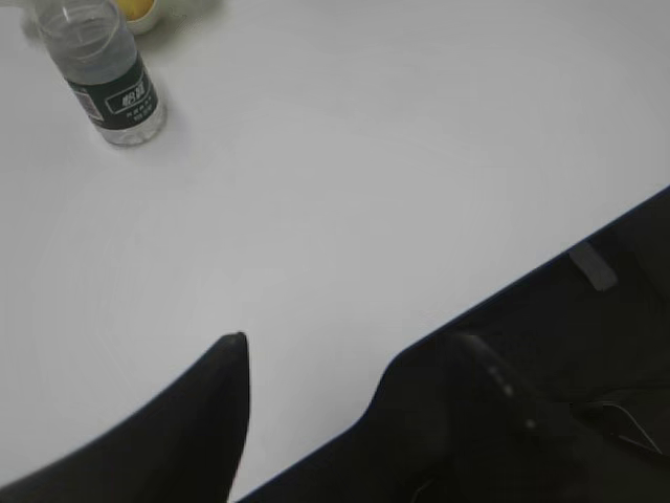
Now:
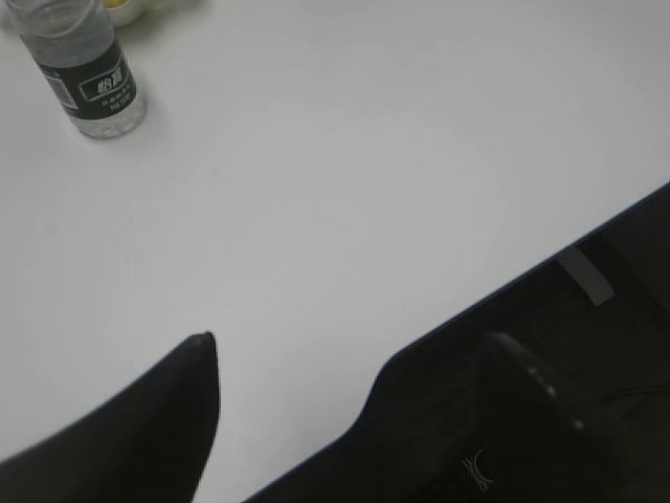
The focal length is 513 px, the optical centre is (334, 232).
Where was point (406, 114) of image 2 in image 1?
[413, 122]
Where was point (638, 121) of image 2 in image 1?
[636, 128]
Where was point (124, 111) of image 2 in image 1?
[146, 121]
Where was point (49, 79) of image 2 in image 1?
[77, 93]
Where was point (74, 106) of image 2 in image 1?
[101, 118]
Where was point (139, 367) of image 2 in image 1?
[166, 363]
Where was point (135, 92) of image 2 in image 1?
[156, 102]
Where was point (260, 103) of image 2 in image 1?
[273, 110]
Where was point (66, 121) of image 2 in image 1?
[92, 130]
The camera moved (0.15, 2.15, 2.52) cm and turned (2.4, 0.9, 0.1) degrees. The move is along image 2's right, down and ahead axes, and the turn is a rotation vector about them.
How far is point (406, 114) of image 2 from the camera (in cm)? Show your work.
In image 1: (413, 122)
Lens distortion: small
Without the rotation = (413, 122) rotated by (-2.4, -0.9, -0.1) degrees = (404, 144)
Parallax in y = 144 - 114 = 30 px
Pixels from centre = 144 - 232 = -88 px
Depth = (focal length * move down - pixels from centre * move ahead) / parallax = (513 * 2.15 - (-88) * 2.52) / 30 = (1102.95 - (-221.76)) / 30 = 1324.71 / 30 = 44.2 cm
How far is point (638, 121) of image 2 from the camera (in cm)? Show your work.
In image 1: (636, 128)
Lens distortion: small
Without the rotation = (636, 128) rotated by (-2.4, -0.9, -0.1) degrees = (623, 151)
Parallax in y = 151 - 121 = 30 px
Pixels from centre = 151 - 232 = -81 px
Depth = (focal length * move down - pixels from centre * move ahead) / parallax = (513 * 2.15 - (-81) * 2.52) / 30 = (1102.95 - (-204.12)) / 30 = 1307.07 / 30 = 43.6 cm
